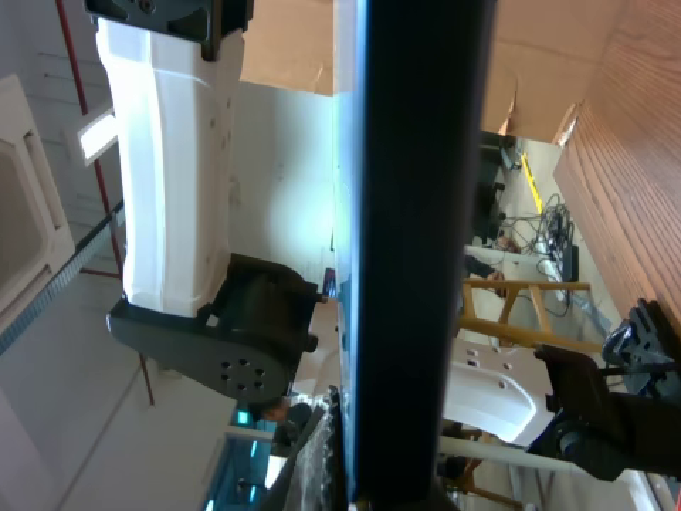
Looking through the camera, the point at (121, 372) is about 477cm away.
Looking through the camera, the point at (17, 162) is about 308cm away.
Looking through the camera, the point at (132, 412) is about 473cm away.
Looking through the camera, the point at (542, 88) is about 71cm away.
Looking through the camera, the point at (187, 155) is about 26cm away.
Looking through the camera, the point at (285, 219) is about 454cm away.
